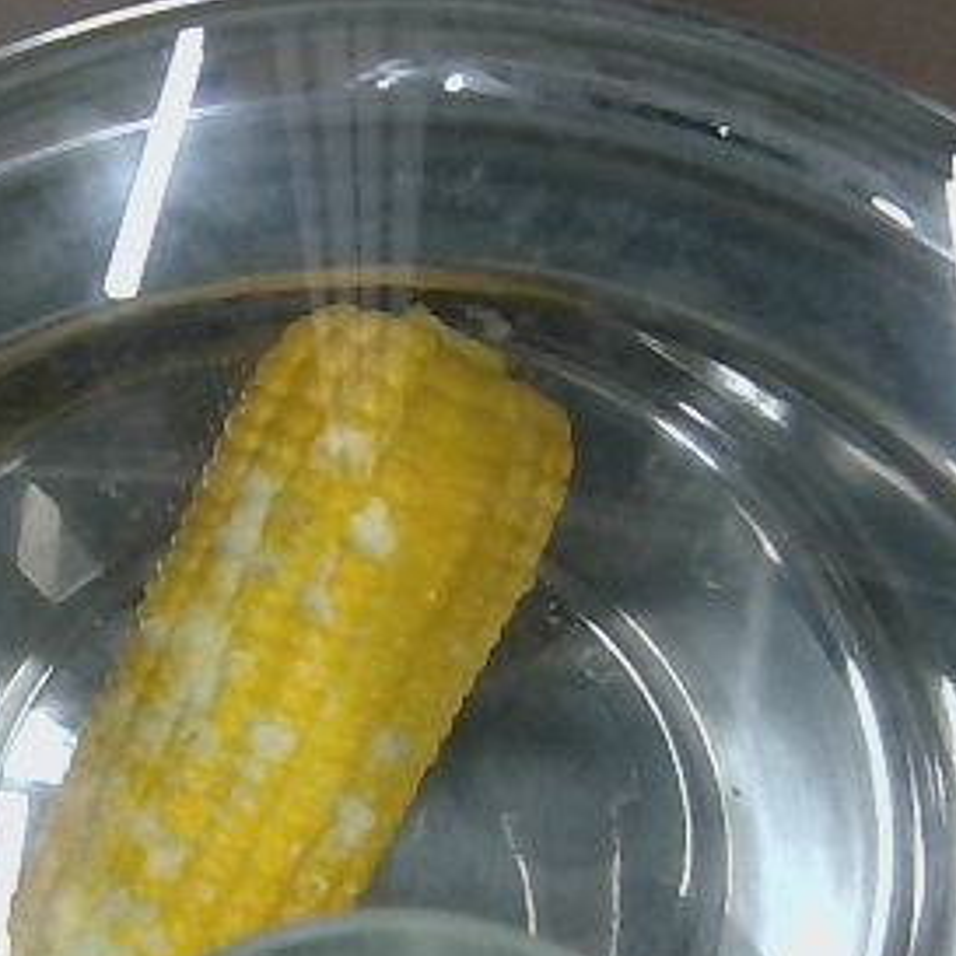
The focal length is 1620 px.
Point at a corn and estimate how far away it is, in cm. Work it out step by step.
Pixel: (341, 583)
Endpoints: (79, 749), (364, 882)
Span in the image = sqrt((364 - 79)**2 + (882 - 749)**2) = 315 px
Actual span ~ 4.6 cm
Distance from the camera = focal length * actual span / span in the image = 1620 * 4.6 / 315 = 23.7 cm
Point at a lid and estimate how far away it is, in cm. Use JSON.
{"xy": [926, 723], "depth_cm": 25.1}
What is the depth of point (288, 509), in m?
0.22
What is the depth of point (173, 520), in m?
0.24
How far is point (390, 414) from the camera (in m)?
0.22
